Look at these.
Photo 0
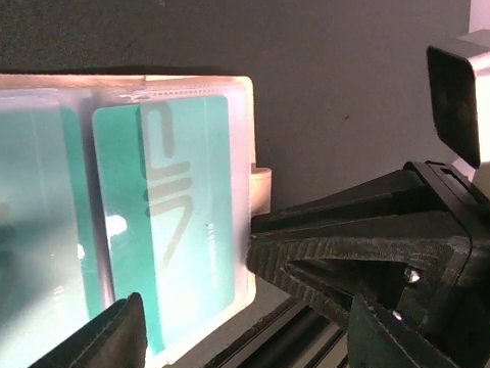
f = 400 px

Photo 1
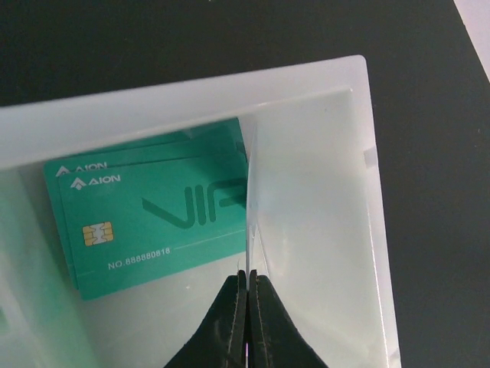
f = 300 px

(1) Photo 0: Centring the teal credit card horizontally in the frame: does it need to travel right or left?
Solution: Right
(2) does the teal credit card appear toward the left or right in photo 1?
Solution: Left
